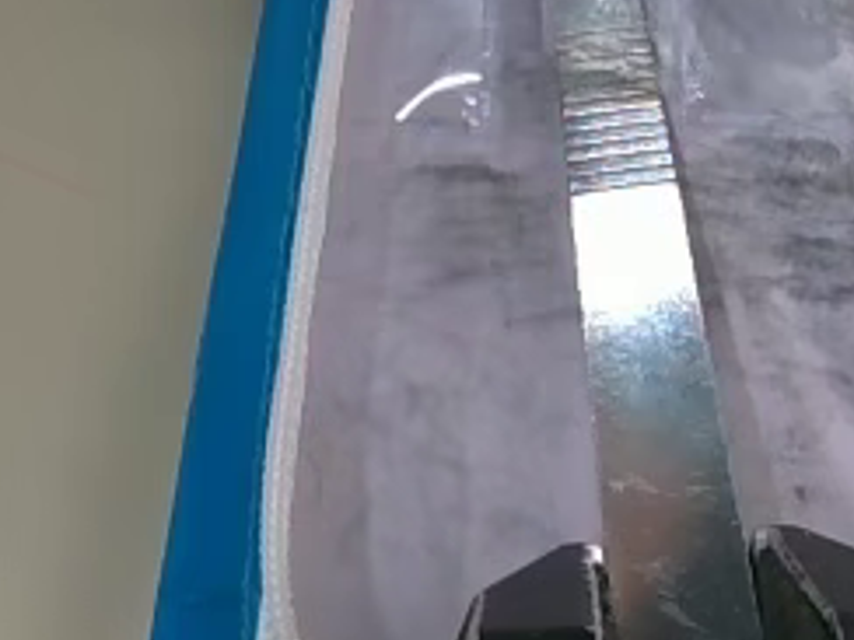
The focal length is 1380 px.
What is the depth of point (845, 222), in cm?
14.7
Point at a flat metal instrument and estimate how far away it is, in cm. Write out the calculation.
Location: (628, 313)
Edges: (591, 387), (712, 370)
Size in pixels = sqrt((712 - 591)^2 + (387 - 370)^2) = 122 px
Actual size: about 1.1 cm
Distance from the camera = focal length * actual size / size in pixels = 1380 * 1.1 / 122 = 12.4 cm
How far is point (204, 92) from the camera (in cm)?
15.3
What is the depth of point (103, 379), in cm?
14.0
